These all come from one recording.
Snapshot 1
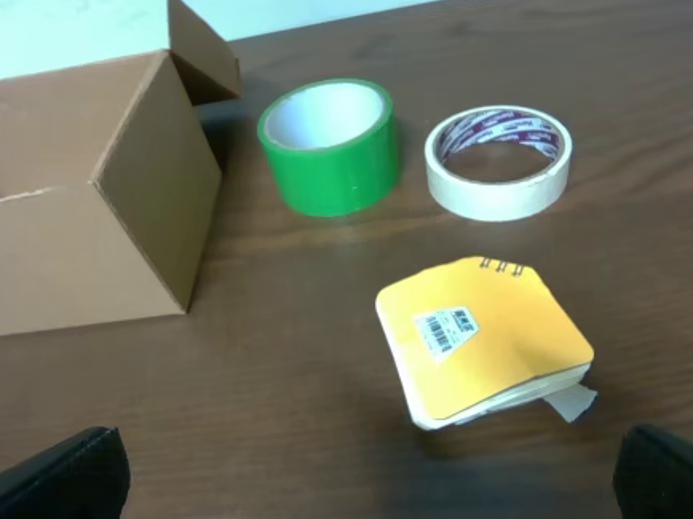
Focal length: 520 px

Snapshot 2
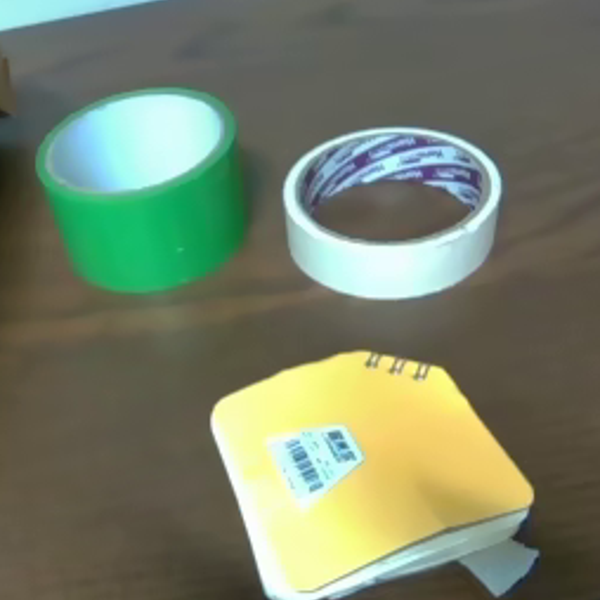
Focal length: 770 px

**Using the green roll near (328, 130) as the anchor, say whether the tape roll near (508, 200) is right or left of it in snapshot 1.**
Right

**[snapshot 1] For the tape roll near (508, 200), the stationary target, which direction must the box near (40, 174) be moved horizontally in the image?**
Right

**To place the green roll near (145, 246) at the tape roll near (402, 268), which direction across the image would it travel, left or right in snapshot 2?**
Right

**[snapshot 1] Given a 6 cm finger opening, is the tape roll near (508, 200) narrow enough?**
No

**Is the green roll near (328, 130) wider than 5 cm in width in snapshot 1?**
Yes

